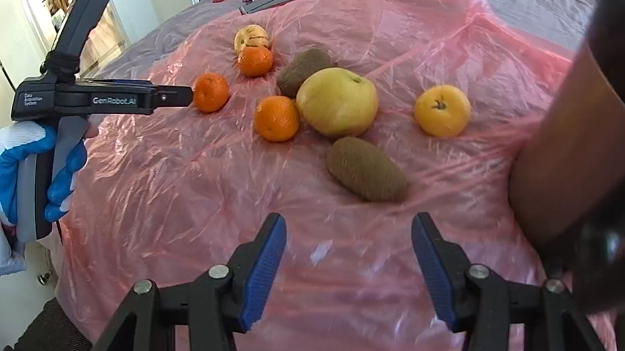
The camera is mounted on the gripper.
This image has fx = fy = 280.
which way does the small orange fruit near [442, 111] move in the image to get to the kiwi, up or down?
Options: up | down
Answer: down
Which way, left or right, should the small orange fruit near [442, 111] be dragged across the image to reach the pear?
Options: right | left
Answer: left
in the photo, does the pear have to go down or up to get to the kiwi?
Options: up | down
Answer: down
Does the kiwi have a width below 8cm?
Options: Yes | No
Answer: Yes
